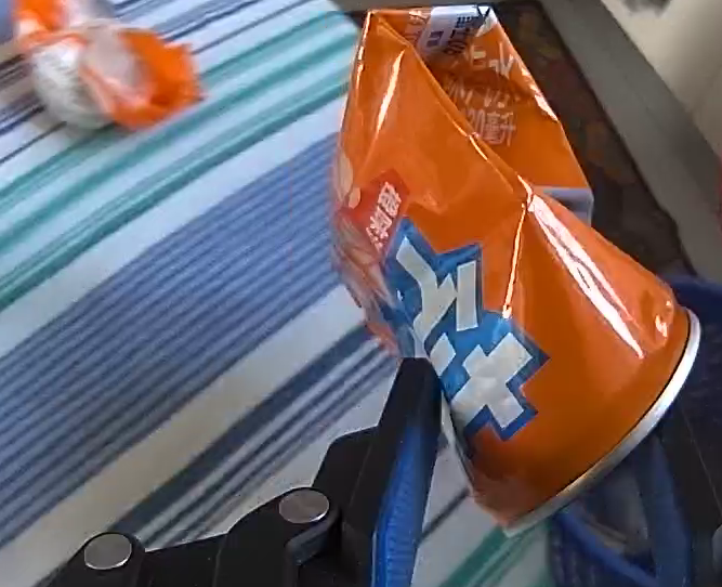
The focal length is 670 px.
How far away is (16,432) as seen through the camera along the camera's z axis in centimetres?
18.6

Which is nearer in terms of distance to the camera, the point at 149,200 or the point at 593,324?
the point at 593,324

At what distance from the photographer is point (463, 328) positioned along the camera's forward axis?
98 mm

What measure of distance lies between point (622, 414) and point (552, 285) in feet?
0.07

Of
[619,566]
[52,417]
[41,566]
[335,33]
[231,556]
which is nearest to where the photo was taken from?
[231,556]

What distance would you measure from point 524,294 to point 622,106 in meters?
0.95

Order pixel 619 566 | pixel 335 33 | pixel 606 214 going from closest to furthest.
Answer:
pixel 335 33
pixel 619 566
pixel 606 214

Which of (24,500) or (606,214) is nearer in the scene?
(24,500)

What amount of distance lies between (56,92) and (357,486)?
21.1 cm

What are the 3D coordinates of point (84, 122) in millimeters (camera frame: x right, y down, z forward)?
(-110, -60, 236)

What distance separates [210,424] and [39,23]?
0.564 feet

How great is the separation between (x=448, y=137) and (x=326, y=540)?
5.8 cm

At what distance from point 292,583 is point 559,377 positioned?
0.152 ft

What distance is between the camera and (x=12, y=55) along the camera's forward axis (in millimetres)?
269

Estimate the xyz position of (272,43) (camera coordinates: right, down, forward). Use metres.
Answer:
(-0.043, -0.108, 0.281)

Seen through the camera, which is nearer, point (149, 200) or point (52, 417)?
point (52, 417)

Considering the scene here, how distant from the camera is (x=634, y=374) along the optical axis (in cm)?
8.6

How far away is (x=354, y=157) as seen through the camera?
0.11 m

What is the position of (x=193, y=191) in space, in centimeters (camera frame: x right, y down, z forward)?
(-6.2, -3.5, 23.6)

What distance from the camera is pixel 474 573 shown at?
0.17 meters

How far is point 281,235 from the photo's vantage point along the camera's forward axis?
0.23 meters

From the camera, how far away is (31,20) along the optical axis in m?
0.23

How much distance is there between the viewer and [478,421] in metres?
0.10
